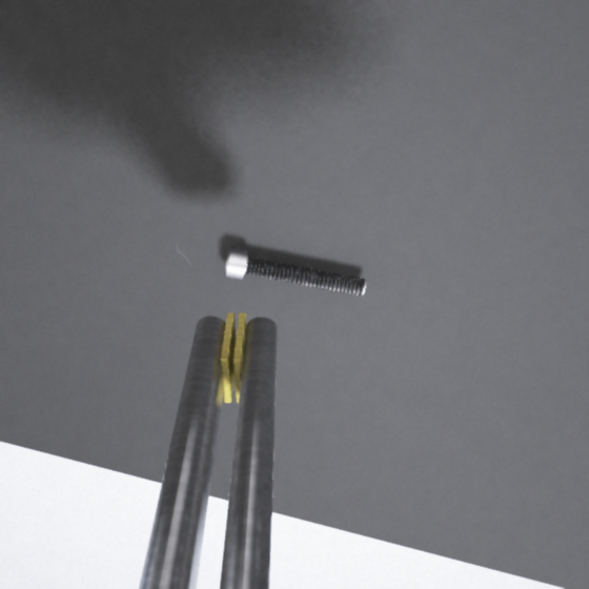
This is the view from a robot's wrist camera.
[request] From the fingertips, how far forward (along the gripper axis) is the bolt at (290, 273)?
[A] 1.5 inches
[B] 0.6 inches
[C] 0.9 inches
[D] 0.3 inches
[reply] [A] 1.5 inches
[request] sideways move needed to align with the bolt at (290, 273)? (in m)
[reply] 0.012 meters to the right
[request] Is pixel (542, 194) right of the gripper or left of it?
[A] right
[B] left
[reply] [A] right
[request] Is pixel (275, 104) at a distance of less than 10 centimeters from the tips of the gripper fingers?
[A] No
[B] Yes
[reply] [B] Yes
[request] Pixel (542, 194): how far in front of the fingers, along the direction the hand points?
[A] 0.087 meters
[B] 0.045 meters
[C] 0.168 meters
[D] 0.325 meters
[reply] [B] 0.045 meters
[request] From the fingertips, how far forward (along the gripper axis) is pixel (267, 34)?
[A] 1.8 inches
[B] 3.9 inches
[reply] [A] 1.8 inches
